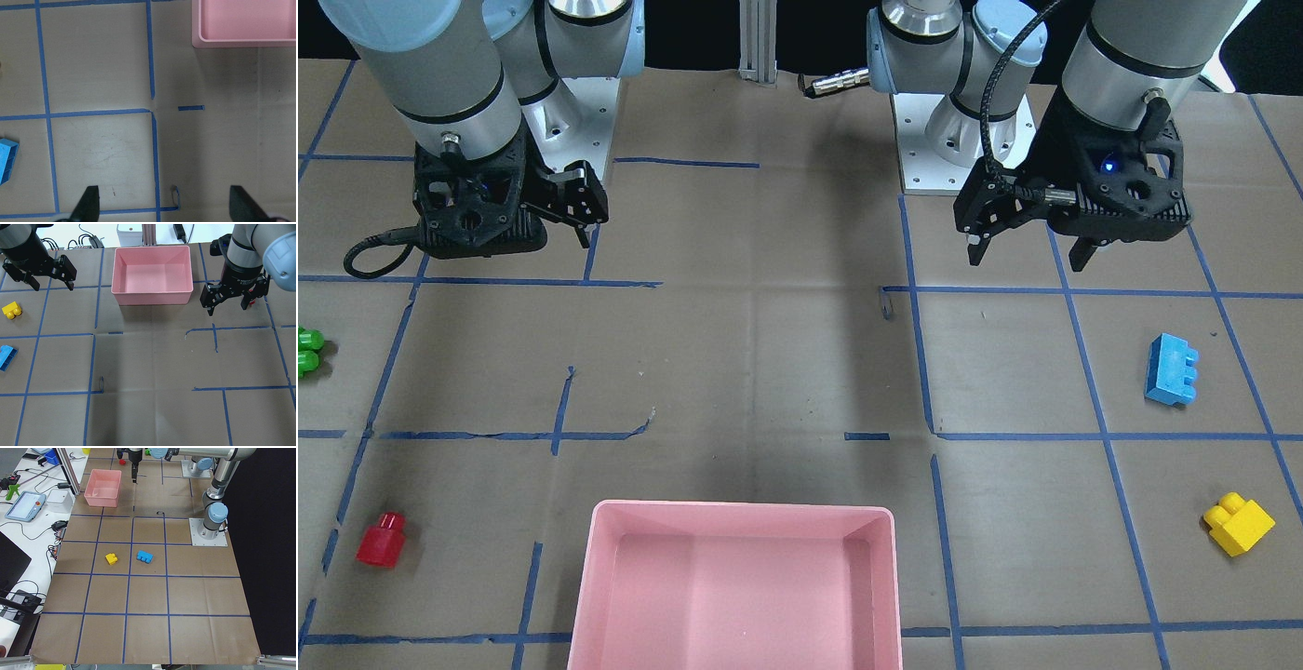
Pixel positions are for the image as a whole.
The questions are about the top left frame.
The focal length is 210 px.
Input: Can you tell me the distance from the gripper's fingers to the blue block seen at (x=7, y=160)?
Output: 45.0 cm
